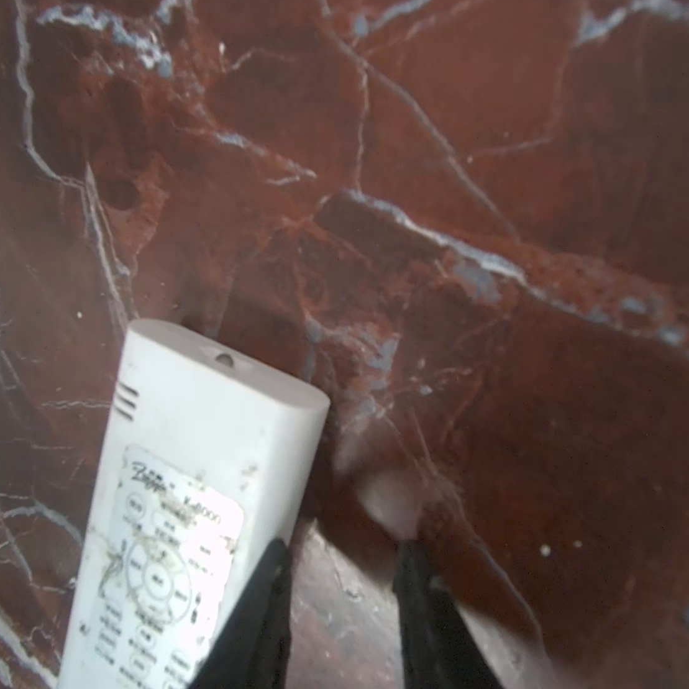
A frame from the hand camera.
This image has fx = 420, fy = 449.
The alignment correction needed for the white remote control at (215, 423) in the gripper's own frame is 2.6 centimetres left and 2.6 centimetres up.
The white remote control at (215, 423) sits 3.9 centimetres from the gripper's fingertips.
